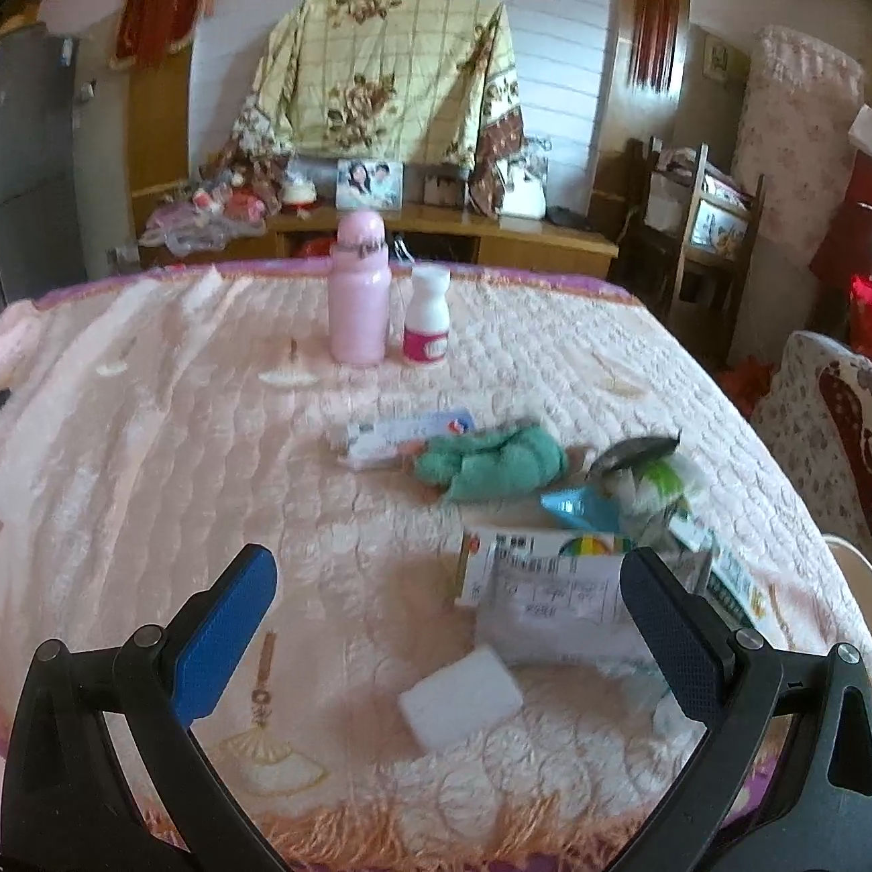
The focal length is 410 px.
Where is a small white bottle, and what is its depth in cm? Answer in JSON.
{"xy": [426, 326], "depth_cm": 42.2}
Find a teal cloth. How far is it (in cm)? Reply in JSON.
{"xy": [495, 463], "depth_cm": 29.8}
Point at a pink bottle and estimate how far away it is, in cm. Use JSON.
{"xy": [359, 289], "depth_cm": 38.6}
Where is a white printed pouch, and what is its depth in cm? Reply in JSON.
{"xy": [555, 604], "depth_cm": 19.5}
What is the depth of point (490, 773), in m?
0.167
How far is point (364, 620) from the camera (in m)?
0.232
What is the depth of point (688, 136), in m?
1.275
